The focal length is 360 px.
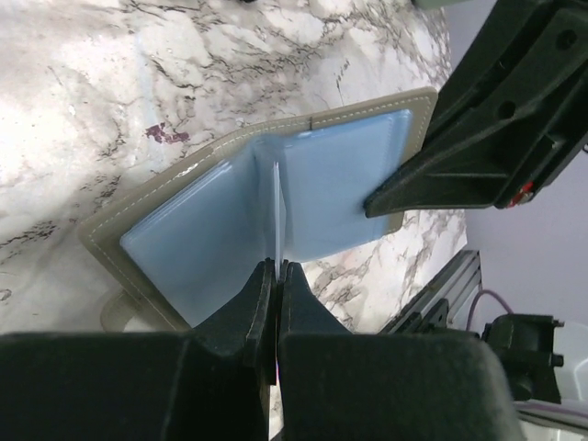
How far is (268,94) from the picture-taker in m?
0.25

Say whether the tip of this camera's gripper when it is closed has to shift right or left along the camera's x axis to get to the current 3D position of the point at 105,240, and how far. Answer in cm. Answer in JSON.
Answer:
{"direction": "left", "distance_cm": 6.4}

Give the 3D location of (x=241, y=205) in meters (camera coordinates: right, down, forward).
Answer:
(-0.025, -0.009, 0.158)

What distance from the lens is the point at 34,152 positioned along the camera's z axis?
143 mm

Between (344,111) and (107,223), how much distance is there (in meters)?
0.10

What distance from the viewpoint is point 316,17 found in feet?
0.99

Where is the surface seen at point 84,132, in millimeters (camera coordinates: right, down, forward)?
(-94, -41, 158)

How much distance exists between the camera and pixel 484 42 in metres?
0.17

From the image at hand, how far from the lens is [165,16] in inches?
7.49

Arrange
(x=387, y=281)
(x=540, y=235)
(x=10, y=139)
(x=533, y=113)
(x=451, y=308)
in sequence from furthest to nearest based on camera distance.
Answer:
(x=540, y=235), (x=451, y=308), (x=387, y=281), (x=533, y=113), (x=10, y=139)

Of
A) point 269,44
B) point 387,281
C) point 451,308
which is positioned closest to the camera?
point 269,44

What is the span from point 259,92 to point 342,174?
0.11 meters

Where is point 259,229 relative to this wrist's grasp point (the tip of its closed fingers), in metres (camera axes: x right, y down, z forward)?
(-0.011, -0.017, 0.023)

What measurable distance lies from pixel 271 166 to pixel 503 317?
387 mm

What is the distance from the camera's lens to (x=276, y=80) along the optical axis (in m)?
0.26

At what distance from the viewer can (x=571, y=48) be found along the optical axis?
0.478ft

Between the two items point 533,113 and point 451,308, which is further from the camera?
point 451,308

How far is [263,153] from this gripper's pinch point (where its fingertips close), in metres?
0.05

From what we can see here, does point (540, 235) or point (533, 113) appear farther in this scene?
point (540, 235)

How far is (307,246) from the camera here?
0.21m

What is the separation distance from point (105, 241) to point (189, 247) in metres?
0.03

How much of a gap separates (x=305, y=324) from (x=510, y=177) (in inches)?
6.47

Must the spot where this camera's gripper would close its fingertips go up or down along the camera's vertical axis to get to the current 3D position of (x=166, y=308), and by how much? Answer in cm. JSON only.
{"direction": "down", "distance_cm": 2.0}

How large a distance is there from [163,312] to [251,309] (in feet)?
0.31

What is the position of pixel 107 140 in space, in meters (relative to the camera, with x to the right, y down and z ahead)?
(-0.088, -0.039, 0.166)

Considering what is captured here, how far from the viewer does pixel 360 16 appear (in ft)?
1.19

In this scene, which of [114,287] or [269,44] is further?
[269,44]
